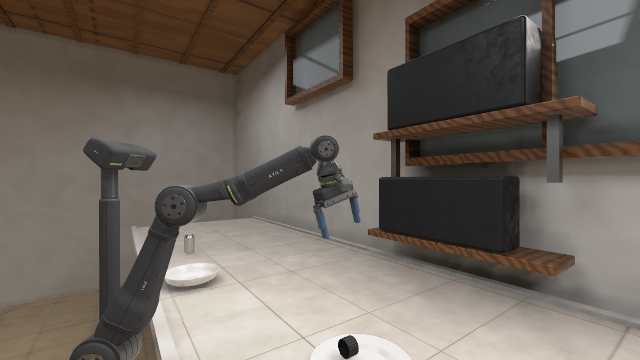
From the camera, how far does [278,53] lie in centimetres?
353.3

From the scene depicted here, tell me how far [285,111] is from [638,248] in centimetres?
303.0

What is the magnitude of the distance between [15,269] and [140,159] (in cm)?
401.2

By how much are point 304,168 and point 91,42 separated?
177.00 inches

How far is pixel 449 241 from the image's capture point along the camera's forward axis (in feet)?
4.591

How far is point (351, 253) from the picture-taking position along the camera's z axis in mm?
1956

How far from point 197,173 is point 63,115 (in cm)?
172.8

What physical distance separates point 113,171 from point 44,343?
9.473ft

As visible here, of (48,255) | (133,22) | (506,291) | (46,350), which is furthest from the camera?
(48,255)

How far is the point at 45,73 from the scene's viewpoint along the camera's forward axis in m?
3.439

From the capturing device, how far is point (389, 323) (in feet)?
3.294

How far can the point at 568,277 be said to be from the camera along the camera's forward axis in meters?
1.250

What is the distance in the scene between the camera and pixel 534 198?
135.3 centimetres

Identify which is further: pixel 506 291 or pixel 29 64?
pixel 29 64

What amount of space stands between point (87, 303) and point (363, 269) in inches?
141.40

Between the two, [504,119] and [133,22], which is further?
[133,22]

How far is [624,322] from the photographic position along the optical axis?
0.988 m

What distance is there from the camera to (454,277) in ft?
4.838

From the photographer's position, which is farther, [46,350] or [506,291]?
[46,350]

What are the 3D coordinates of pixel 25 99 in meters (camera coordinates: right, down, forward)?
(-3.494, -0.955, 3.340)

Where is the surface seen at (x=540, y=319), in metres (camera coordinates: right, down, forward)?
(0.808, 0.511, 1.031)

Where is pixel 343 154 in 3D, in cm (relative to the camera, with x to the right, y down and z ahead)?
(20.9, -22.7, 250.8)

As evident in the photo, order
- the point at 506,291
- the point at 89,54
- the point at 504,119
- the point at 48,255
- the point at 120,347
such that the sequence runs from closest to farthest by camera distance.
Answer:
the point at 120,347
the point at 504,119
the point at 506,291
the point at 48,255
the point at 89,54
